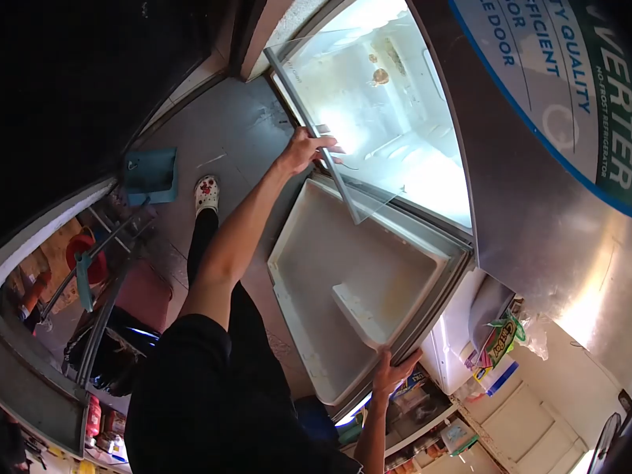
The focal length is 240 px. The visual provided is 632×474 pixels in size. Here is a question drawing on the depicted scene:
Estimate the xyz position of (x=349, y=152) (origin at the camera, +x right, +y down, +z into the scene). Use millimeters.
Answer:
(140, -353, 970)

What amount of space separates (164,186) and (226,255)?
0.716m

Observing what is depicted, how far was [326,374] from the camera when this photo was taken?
61.7 cm

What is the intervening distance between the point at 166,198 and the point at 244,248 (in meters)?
0.708

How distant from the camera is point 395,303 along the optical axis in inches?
21.66

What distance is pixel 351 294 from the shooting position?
2.047 feet

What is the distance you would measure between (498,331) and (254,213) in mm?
613

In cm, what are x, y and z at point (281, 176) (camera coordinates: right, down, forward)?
(-6.5, -11.5, 44.6)

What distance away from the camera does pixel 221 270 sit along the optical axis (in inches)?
13.65

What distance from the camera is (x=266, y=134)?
96.4 centimetres

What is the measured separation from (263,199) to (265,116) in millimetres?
713

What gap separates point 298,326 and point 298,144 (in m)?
0.577

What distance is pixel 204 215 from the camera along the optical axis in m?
0.955

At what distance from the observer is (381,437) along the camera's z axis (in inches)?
14.04

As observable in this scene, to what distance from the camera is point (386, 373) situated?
42.0cm

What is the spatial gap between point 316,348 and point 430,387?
4.672ft

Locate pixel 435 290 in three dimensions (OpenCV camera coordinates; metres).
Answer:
(0.232, 0.102, 0.418)

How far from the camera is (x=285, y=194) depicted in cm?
117.7

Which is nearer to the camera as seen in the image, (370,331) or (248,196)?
(248,196)
